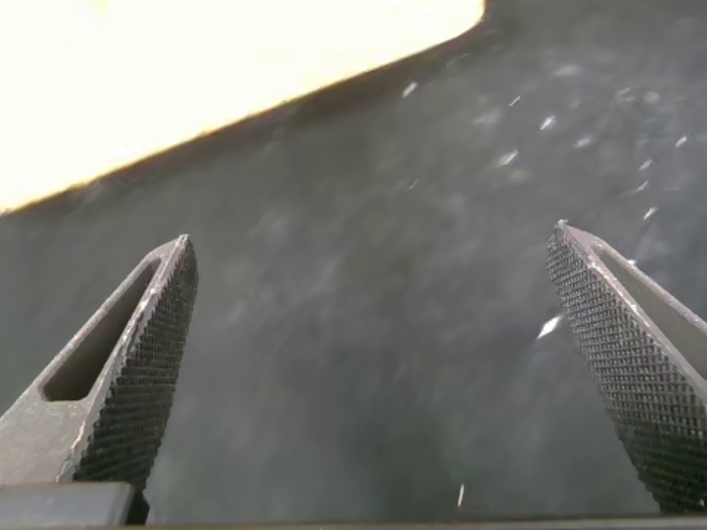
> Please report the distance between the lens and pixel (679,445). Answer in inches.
Approximately 3.1 in.
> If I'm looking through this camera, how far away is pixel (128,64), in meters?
Approximately 0.346 m.
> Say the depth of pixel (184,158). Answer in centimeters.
Approximately 33.8 cm.
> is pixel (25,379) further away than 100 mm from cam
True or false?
True.
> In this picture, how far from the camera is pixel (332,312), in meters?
Approximately 0.317 m.
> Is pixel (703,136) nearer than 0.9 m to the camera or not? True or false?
True.
